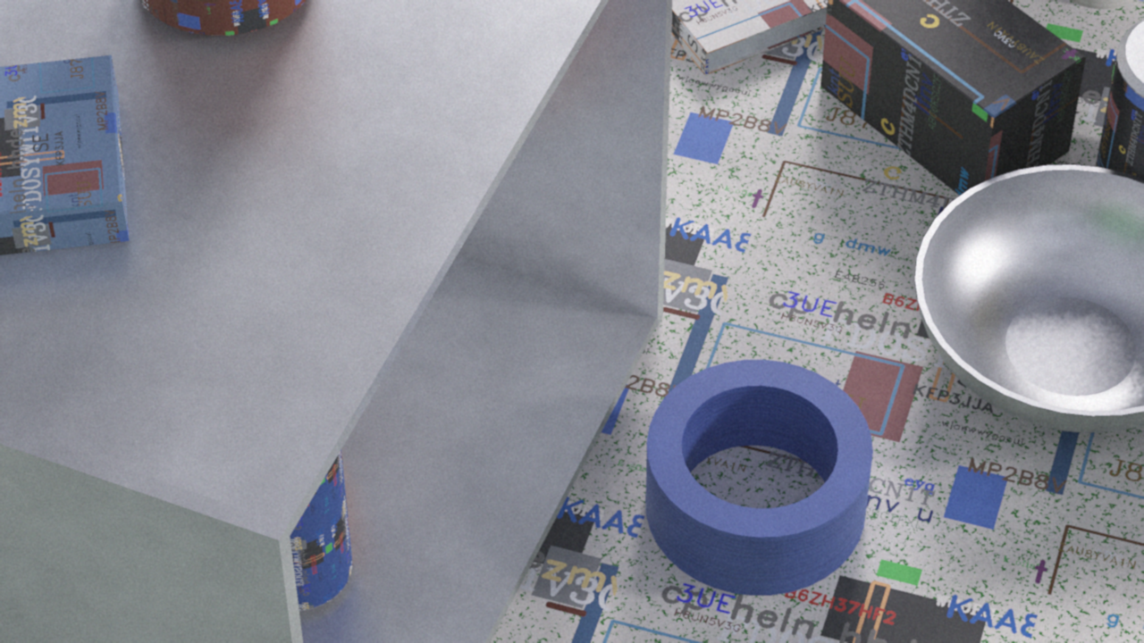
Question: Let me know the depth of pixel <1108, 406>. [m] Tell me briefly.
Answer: The camera's distance to pixel <1108, 406> comes out to 1.53 metres.

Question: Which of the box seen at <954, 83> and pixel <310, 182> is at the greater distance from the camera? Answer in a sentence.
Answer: Of the box seen at <954, 83> and pixel <310, 182>, the one farther from the camera is the box seen at <954, 83>.

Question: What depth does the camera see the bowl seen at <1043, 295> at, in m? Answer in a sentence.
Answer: The estimated depth of the bowl seen at <1043, 295> from the camera is 1.58 metres.

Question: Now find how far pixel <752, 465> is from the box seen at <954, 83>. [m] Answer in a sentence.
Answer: The Euclidean distance from the box seen at <954, 83> to pixel <752, 465> measures 0.24 metres.

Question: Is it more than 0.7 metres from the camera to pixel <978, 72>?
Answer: yes

